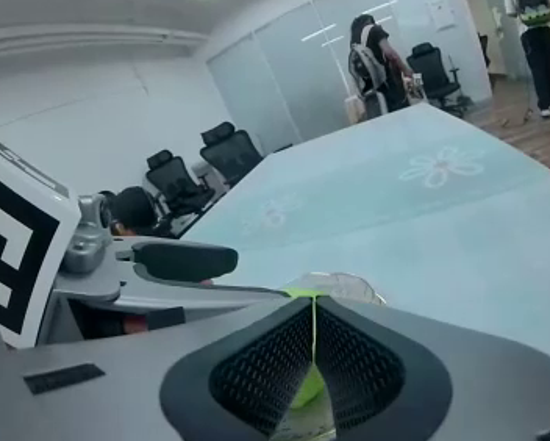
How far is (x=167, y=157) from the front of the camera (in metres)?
2.831

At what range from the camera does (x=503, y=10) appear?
172.4 cm

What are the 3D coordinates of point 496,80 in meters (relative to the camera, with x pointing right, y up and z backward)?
(4.159, 2.559, -2.768)

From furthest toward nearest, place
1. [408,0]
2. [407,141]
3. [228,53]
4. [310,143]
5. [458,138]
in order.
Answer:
[228,53] → [408,0] → [310,143] → [407,141] → [458,138]

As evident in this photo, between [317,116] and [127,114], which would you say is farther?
[317,116]

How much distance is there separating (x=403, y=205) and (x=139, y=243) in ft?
1.037

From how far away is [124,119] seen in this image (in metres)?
2.640

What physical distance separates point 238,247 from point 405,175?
33.2 cm

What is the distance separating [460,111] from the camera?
236.0cm

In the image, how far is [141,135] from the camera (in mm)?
2807

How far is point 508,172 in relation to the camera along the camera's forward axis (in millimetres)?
224

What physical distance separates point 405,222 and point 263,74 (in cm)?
395.3

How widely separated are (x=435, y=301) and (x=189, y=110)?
13.064 ft

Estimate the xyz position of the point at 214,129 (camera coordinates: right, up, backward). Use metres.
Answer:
(-0.586, 0.837, -2.120)

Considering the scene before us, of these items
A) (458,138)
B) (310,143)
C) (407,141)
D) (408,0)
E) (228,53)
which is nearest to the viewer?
(458,138)

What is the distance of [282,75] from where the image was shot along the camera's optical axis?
3333mm

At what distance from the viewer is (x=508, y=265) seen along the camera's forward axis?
14.8 centimetres

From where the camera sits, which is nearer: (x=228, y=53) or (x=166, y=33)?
(x=166, y=33)

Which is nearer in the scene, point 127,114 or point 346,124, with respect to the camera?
point 127,114

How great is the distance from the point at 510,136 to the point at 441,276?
241.4cm

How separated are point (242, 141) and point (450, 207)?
83.38 inches

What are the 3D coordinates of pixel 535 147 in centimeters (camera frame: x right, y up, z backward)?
(199.2, 48.3, -109.9)

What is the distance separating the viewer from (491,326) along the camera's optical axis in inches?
4.99
